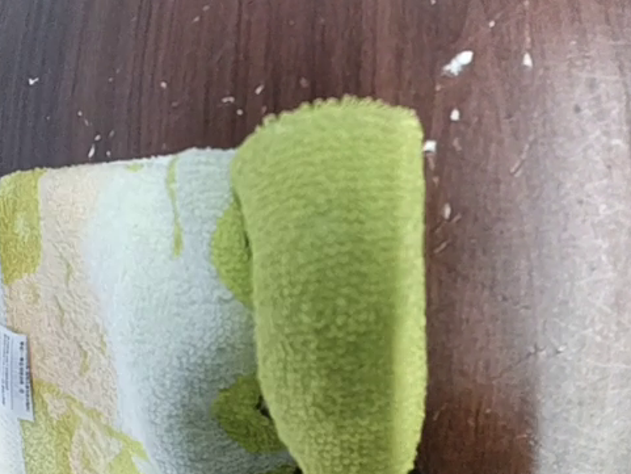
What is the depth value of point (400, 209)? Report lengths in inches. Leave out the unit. 2.5
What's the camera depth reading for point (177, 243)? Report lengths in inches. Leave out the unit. 3.5
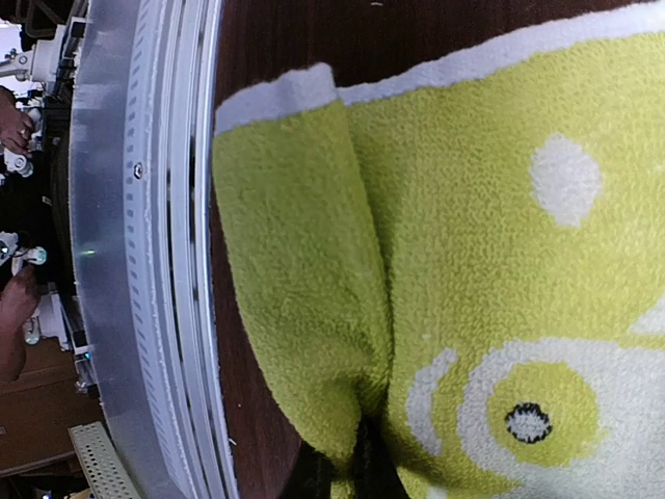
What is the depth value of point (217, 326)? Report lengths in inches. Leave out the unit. 5.9
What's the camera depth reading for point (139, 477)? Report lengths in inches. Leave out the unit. 17.3
